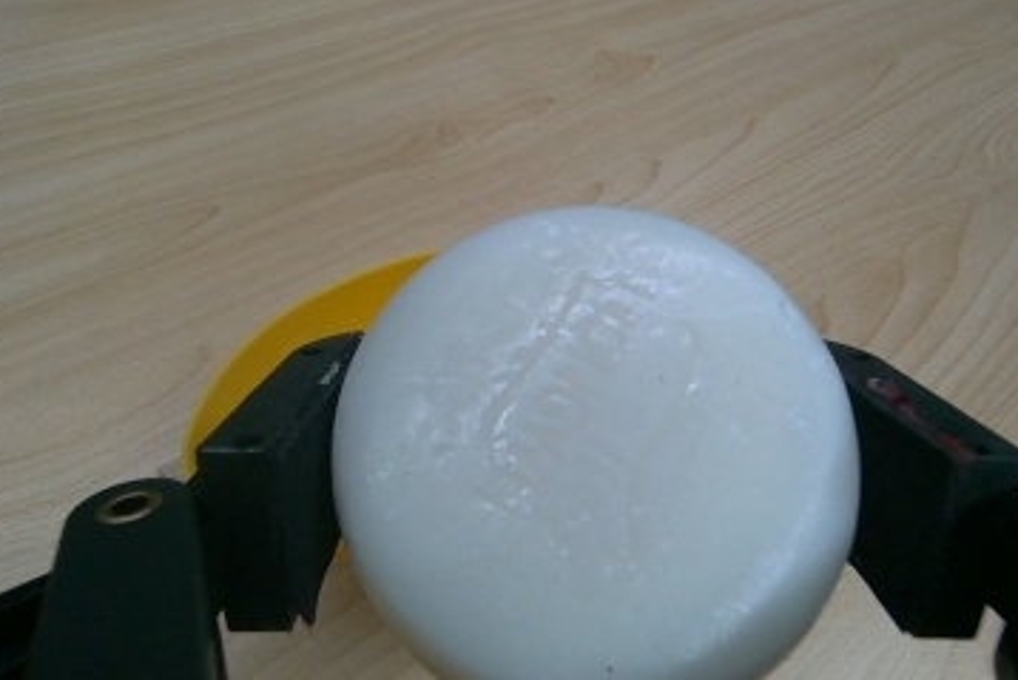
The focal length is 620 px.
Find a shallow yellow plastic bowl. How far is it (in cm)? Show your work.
Position in the image: (339, 311)
Edge pixels: (186, 435), (393, 262)
Apparent span = √((393 - 186)² + (435 - 262)²) = 270 px
Actual span ≈ 7.0 cm
Distance = focal length × actual span / apparent span = 620 × 7.0 / 270 = 16.1 cm
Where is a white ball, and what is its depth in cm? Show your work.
Position in the image: (595, 445)
Edge pixels: (336, 443), (854, 443)
Apparent span = 854 - 336 = 518 px
Actual span ≈ 6.2 cm
Distance = focal length × actual span / apparent span = 620 × 6.2 / 518 = 7.4 cm
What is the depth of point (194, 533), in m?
0.060
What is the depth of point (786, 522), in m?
0.067
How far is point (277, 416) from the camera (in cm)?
7.2
